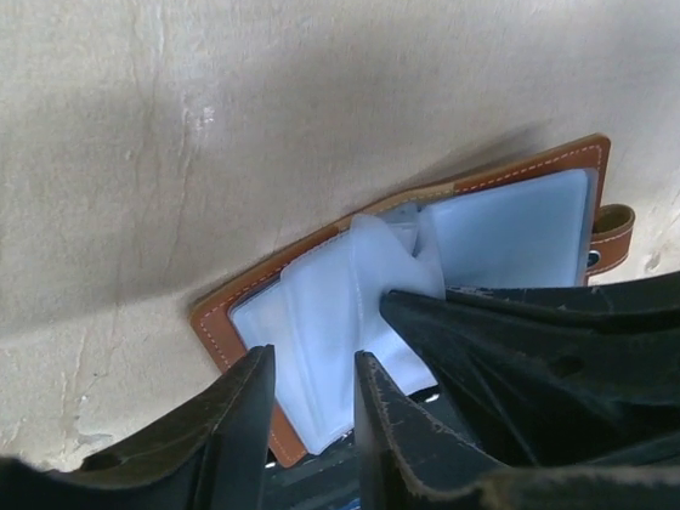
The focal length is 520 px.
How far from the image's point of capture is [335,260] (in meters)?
0.179

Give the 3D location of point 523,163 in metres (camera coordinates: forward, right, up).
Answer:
(0.187, 0.066, 0.033)

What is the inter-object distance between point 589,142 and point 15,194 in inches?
7.30

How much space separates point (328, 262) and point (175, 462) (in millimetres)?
113

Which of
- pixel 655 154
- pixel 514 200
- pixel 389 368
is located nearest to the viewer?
pixel 514 200

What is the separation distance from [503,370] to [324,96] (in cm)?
10.1

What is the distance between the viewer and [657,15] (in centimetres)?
20.1

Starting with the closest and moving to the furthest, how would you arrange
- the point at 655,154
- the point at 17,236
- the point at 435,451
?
the point at 435,451 → the point at 17,236 → the point at 655,154

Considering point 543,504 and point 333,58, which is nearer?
point 543,504

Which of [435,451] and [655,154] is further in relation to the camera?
[655,154]

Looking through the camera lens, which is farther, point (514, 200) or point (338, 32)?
point (514, 200)

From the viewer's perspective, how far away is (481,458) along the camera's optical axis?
7.4cm

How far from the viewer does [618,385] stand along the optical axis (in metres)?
0.121

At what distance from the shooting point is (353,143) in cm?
16.5

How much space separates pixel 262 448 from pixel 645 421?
92 mm

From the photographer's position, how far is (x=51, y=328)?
0.487 ft

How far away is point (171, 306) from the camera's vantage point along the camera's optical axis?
16.4cm

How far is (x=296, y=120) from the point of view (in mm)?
152

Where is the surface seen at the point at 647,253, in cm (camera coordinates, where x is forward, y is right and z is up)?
(29.8, 17.7, 0.1)

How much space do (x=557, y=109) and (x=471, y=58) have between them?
53 millimetres

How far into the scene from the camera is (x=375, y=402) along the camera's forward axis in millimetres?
100

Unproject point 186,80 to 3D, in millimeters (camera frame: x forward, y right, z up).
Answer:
(132, -39, 44)

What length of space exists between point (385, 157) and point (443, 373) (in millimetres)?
81
